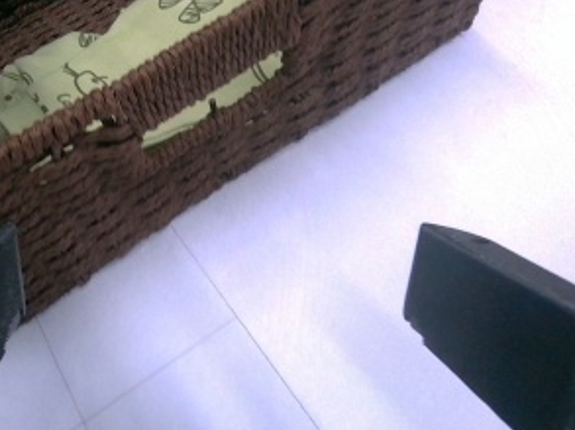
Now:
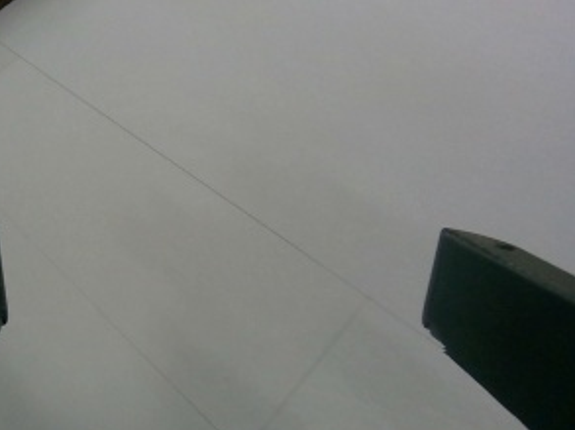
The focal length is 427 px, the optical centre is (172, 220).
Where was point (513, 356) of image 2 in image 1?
on the gripper
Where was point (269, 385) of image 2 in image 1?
out of view
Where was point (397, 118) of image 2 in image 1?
out of view
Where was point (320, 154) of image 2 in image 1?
out of view
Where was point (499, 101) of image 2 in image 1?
out of view
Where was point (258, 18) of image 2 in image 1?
out of view
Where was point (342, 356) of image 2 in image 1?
out of view
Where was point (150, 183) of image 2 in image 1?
out of view
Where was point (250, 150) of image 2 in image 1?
out of view
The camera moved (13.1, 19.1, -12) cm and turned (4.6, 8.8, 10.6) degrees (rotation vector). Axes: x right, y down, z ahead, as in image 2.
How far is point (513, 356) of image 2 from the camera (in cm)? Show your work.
Same point in image 1: it moves with the camera, so can't triangulate
Depth by eye ≈ 7.1 cm
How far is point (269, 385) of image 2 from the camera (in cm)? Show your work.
Same point in image 1: out of view, so can't triangulate
Depth by eye ≈ 19.0 cm
